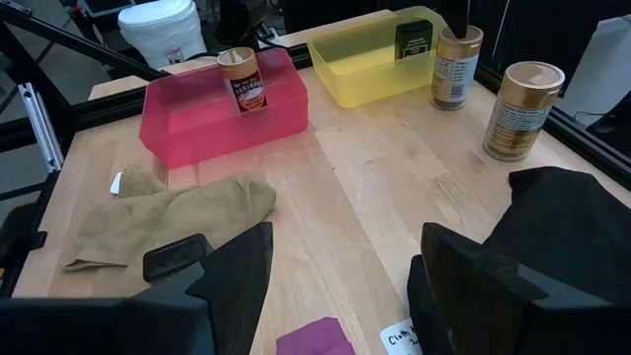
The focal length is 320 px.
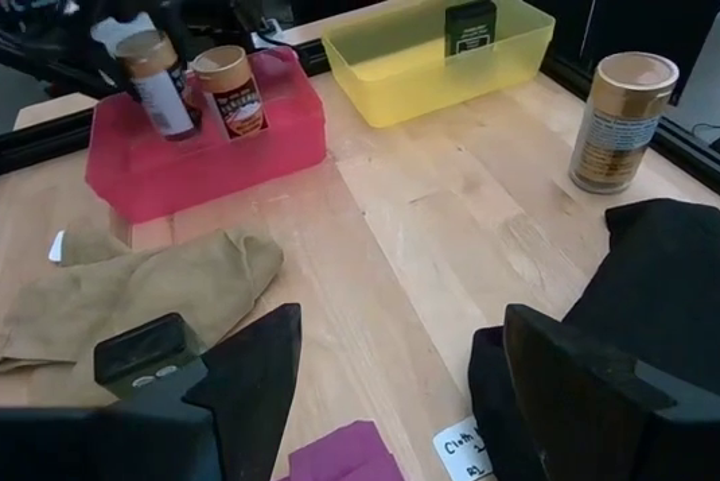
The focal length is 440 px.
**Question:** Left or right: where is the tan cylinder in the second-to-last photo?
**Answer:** right

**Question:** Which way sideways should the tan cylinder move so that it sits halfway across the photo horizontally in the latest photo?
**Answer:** left

